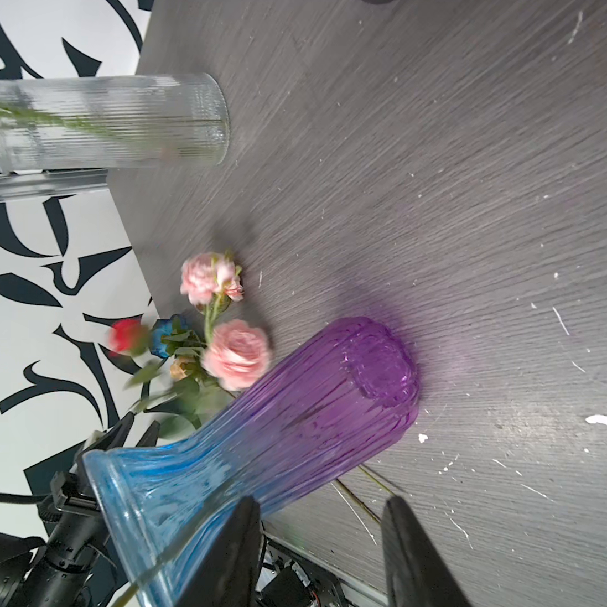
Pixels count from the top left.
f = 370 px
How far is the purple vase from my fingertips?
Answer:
15.0 cm.
